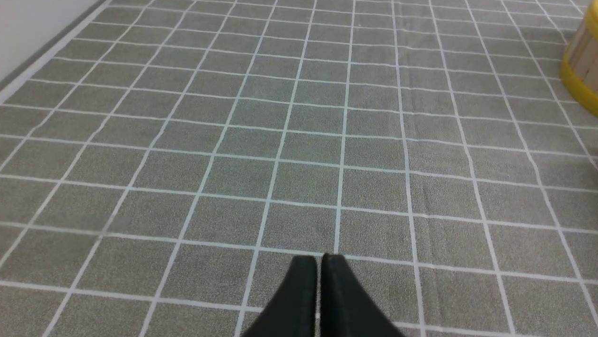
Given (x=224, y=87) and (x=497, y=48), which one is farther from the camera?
(x=497, y=48)

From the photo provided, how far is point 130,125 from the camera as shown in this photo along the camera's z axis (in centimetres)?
33.5

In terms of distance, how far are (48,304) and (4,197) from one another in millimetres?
96

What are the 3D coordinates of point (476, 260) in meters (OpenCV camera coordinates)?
(0.103, 0.053, 0.248)

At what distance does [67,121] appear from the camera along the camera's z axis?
1.106 ft

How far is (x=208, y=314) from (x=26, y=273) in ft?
0.348

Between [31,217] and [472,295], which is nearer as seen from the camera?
[472,295]

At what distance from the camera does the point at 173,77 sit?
389mm

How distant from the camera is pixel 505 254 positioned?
251 mm

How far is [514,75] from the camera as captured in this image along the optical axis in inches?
16.01

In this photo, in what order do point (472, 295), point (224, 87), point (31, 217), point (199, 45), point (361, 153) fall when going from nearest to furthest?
point (472, 295) < point (31, 217) < point (361, 153) < point (224, 87) < point (199, 45)

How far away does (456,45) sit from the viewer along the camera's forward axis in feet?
1.471

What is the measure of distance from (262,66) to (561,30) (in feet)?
1.136

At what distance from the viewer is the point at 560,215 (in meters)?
0.276

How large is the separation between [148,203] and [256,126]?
0.343ft

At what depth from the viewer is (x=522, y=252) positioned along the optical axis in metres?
0.252

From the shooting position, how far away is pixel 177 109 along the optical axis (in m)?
0.352

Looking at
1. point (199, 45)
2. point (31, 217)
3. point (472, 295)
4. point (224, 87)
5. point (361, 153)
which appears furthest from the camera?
point (199, 45)

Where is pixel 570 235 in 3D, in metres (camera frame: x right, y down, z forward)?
(0.167, 0.041, 0.263)

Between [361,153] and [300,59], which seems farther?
[300,59]

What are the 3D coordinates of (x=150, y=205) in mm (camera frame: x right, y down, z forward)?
(-95, 24, 274)

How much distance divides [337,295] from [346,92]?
0.304m

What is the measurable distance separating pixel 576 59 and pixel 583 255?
0.208 metres
